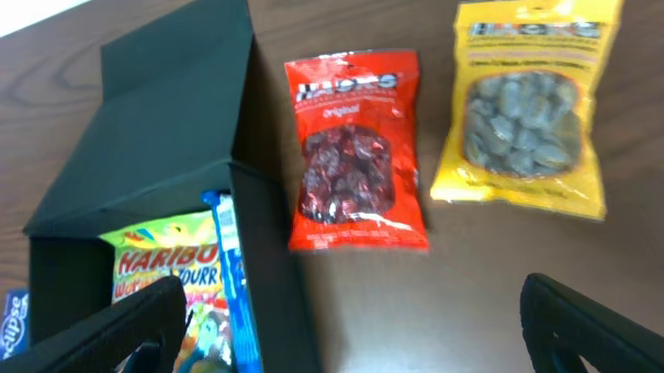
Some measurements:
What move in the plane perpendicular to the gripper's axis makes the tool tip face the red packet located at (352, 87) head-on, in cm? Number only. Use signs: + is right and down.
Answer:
[0.3, -1.3]
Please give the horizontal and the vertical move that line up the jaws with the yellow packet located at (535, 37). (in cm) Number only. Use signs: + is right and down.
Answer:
[13.8, -5.4]
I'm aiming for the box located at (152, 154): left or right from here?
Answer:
left
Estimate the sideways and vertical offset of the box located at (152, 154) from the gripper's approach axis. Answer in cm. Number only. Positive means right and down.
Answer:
[-16.4, 3.6]
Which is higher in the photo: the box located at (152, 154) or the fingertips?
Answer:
the box located at (152, 154)
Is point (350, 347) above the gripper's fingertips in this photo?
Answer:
no
